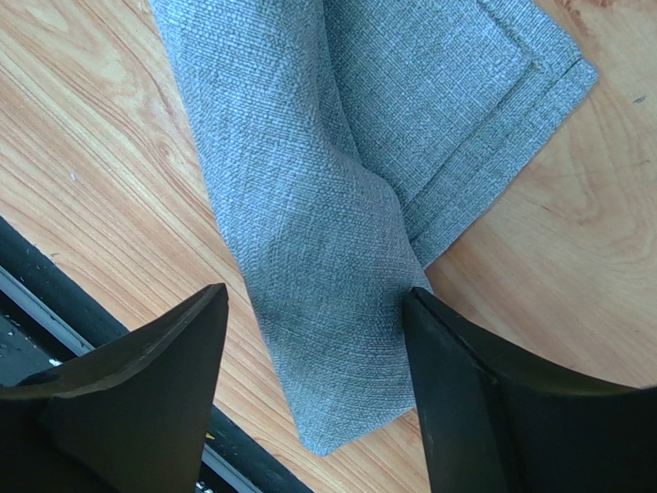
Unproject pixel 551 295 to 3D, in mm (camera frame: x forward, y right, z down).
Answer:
(164, 81, 18)

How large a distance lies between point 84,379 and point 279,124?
3.04 inches

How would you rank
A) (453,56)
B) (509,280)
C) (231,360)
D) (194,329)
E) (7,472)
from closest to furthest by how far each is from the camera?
(7,472) < (194,329) < (453,56) < (509,280) < (231,360)

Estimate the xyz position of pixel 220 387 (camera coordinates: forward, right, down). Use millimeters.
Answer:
(195, -48, 62)

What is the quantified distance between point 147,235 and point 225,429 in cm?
10.1

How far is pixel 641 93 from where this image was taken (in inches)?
5.52

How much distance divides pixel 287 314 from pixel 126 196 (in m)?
0.085

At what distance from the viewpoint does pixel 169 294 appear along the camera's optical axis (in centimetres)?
18.3

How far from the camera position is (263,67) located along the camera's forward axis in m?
0.115

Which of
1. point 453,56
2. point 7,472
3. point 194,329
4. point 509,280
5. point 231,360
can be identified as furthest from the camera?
point 231,360

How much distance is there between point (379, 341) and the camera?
143 millimetres

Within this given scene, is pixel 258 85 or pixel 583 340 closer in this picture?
pixel 258 85

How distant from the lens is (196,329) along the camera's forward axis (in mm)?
114

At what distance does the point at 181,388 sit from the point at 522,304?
12.4 cm

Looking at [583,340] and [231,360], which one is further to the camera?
[231,360]

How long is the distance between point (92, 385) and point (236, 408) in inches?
5.45

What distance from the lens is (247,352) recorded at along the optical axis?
0.615 feet

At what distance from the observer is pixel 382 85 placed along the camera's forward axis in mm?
148

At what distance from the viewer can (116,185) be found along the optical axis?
0.171 metres

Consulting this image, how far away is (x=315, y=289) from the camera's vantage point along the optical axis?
134 mm

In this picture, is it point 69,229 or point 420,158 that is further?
point 69,229

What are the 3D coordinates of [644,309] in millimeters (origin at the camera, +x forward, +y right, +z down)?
(162, 113, 23)

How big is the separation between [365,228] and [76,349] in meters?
0.164
